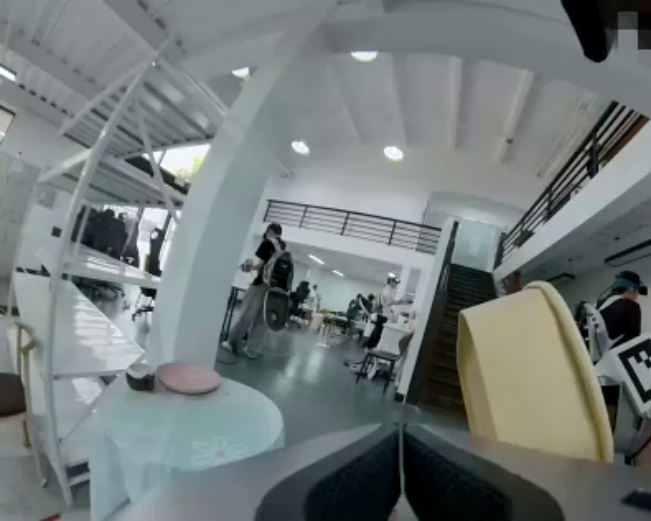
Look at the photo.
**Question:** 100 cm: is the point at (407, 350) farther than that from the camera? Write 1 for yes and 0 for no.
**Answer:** 1

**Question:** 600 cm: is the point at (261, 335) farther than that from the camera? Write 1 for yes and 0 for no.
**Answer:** 0

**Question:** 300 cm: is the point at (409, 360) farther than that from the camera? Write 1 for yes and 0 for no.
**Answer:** 0

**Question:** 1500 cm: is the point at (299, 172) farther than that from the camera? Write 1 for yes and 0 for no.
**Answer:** 0

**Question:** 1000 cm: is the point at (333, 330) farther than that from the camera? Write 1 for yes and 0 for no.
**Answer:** 0

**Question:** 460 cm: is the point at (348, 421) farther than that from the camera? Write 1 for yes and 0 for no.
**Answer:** 0

